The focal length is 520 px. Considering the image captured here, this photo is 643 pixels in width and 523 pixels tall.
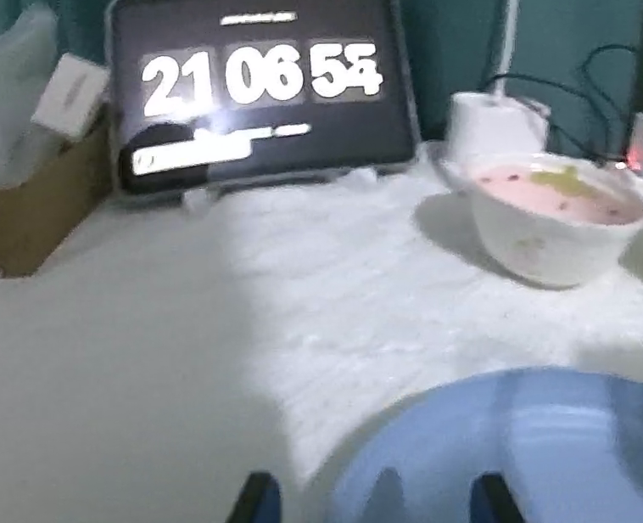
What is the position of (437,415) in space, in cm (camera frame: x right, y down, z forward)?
(4.2, 5.6, 18.2)

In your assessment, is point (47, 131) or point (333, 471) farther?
point (47, 131)

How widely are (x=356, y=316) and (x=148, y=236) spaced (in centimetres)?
17.2

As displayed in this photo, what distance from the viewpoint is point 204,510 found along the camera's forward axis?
0.562 feet

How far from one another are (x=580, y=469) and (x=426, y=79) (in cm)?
41.8

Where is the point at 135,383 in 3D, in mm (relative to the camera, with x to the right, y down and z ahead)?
(-89, 54, 230)

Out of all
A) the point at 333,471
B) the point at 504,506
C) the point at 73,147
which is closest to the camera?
the point at 504,506

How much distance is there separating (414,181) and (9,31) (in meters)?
0.353

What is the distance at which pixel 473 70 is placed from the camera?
18.44 inches

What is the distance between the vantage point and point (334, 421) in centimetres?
21.0

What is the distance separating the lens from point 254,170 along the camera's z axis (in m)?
0.404

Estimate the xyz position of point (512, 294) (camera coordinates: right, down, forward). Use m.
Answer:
(0.112, 0.017, 0.291)

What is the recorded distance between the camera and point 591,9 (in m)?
0.421

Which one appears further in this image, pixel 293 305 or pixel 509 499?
pixel 293 305

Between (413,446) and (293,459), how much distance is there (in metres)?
0.049

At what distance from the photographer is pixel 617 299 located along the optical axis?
0.288 metres

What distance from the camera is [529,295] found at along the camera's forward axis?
28.9cm

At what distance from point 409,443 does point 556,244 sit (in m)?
0.151

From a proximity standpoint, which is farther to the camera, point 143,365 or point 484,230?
point 484,230

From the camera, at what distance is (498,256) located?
299 millimetres

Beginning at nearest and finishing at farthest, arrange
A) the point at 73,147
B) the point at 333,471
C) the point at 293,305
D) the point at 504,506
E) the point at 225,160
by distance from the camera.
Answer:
the point at 504,506
the point at 333,471
the point at 293,305
the point at 73,147
the point at 225,160

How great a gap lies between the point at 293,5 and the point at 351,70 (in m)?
0.078

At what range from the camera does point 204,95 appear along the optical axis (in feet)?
1.291
